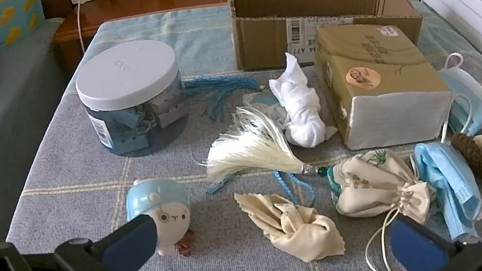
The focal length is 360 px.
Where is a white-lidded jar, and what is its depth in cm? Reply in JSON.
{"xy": [129, 87], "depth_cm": 28.3}
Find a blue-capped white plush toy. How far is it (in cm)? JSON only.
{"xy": [162, 200], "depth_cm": 22.9}
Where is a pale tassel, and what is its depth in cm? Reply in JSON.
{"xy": [255, 143], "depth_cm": 30.4}
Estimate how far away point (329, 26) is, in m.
0.37
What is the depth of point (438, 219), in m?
0.26
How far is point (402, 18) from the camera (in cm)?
38.3
